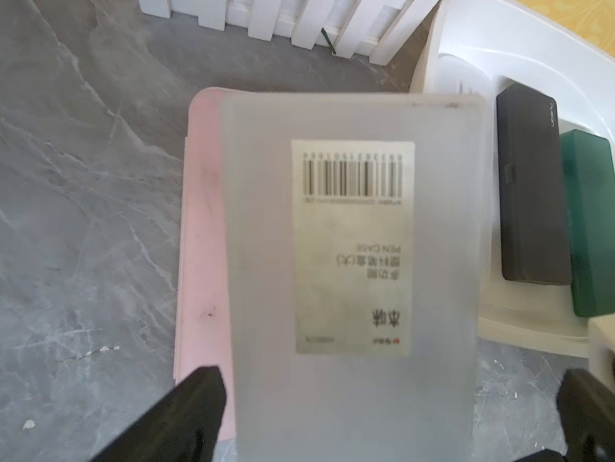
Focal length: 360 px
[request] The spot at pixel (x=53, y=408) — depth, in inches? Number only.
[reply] 9.4
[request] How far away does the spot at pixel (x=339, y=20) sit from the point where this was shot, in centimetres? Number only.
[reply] 27.7
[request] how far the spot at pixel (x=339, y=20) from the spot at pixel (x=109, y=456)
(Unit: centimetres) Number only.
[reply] 28.8
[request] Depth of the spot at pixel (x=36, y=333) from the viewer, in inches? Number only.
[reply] 9.5
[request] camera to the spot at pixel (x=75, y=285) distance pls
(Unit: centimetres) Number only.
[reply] 24.8
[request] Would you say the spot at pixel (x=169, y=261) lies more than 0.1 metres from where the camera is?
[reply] yes
